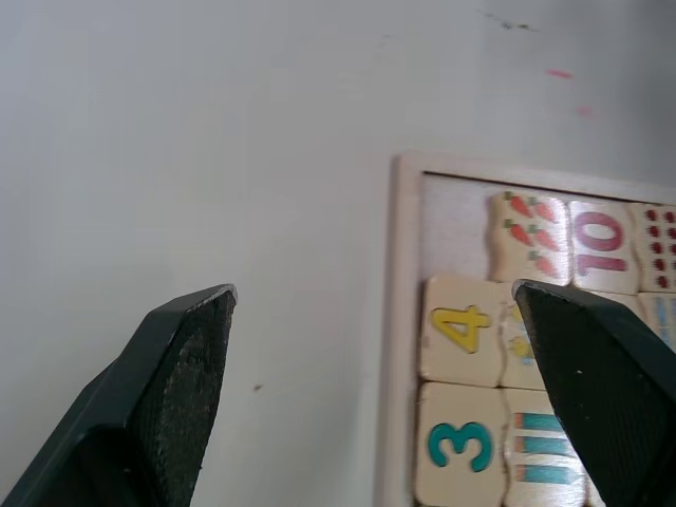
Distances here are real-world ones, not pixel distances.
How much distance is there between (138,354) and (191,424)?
1.7 cm

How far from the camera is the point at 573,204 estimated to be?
159 mm

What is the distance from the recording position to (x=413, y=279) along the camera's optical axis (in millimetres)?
146

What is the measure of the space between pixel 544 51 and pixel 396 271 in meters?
0.128

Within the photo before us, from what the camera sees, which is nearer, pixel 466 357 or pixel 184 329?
pixel 184 329

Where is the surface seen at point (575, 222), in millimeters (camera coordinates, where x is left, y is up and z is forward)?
(-91, 12, 157)

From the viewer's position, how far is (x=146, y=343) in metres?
0.066

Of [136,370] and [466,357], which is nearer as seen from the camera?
[136,370]

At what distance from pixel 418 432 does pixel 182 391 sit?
85 millimetres

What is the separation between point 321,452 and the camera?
0.129m

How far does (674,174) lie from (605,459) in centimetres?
16.2

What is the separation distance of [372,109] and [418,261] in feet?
0.210

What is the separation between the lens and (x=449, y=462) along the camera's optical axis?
0.127 meters

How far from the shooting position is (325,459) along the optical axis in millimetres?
129

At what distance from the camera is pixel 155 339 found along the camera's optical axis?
0.067m

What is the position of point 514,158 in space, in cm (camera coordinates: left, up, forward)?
(-7.2, 3.9, 16.8)

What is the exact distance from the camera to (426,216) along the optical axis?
0.154 m

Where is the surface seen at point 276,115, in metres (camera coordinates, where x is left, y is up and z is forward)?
(0.023, 0.053, 0.158)

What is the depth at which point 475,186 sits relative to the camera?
0.527ft

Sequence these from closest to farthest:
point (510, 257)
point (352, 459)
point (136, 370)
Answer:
point (136, 370) < point (352, 459) < point (510, 257)

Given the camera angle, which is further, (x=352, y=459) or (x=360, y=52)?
(x=360, y=52)

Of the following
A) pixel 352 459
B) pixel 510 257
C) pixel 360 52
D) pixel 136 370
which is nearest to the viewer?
pixel 136 370
